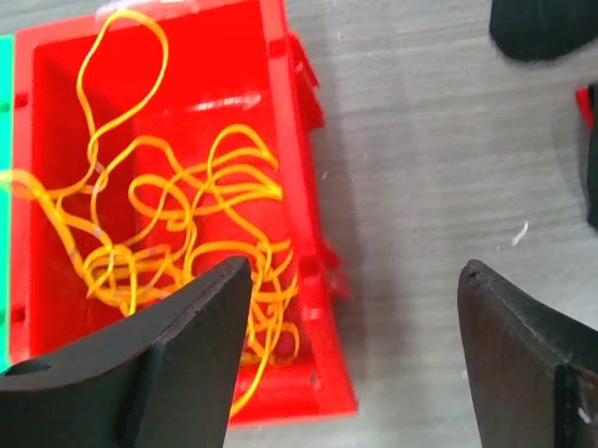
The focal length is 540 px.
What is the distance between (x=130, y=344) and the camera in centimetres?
9.0

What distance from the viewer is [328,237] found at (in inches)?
10.78

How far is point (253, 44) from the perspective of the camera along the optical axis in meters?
0.249

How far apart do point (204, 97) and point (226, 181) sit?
49mm

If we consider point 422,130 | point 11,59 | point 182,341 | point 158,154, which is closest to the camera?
point 182,341

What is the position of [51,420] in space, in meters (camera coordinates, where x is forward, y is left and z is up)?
(0.059, 0.025, -0.020)

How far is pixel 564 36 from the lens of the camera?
0.098 metres

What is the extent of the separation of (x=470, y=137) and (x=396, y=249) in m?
0.069

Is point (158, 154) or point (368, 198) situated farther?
point (158, 154)

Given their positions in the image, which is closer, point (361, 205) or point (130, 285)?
point (130, 285)

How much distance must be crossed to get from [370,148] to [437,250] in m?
0.064

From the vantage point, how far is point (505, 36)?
0.346ft

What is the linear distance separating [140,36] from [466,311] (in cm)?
18.2

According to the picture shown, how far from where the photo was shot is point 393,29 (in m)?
0.289

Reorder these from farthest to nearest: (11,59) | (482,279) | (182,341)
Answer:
1. (11,59)
2. (482,279)
3. (182,341)

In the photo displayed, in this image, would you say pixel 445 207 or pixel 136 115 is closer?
pixel 445 207

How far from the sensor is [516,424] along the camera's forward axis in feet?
0.297

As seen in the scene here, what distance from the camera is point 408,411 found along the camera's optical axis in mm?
248

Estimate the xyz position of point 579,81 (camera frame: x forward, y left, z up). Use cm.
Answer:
(25.7, -14.3, 7.3)

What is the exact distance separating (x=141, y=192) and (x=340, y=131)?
109 millimetres

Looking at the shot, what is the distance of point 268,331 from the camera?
0.254 m

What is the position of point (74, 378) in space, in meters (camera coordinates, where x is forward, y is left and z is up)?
(0.071, 0.028, -0.019)
